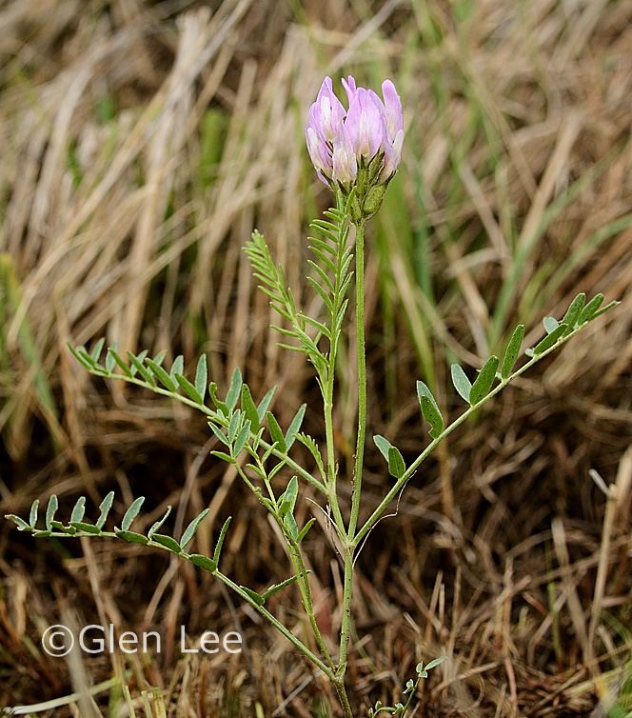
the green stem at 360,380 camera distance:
27.1 cm
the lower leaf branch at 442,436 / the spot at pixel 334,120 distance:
6.6 cm
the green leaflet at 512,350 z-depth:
26.7 cm
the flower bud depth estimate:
25.9 cm
